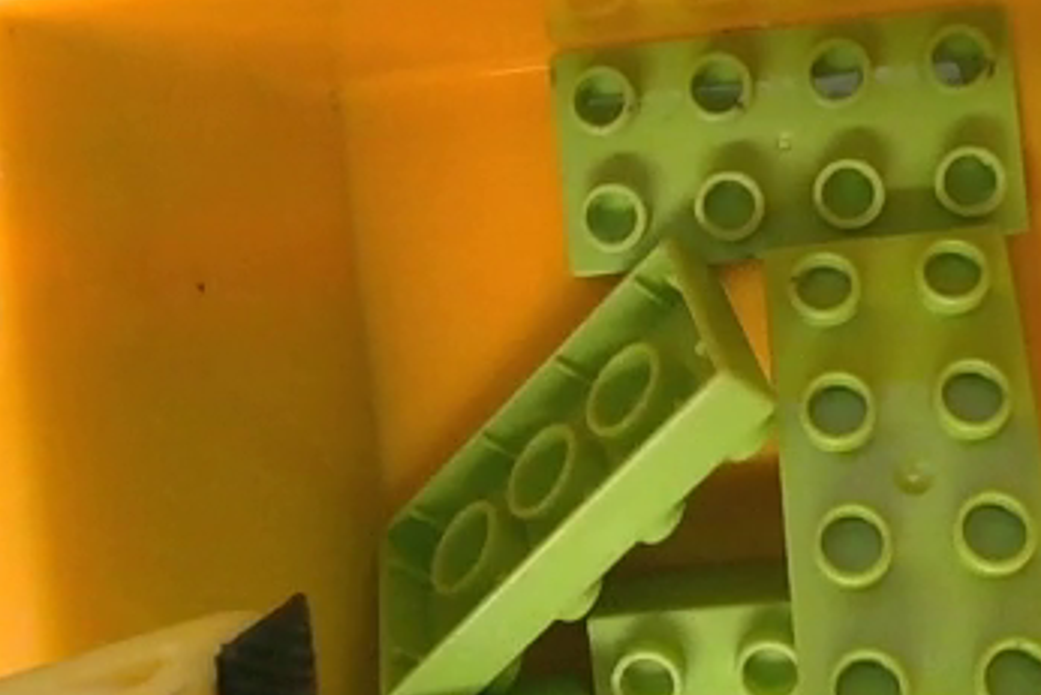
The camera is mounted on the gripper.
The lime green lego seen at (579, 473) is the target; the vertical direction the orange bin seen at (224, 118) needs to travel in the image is down.
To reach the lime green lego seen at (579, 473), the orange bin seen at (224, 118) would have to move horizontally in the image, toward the right.
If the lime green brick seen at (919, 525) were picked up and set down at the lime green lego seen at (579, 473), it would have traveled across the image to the left.
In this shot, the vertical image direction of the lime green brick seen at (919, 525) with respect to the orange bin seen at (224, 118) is down.
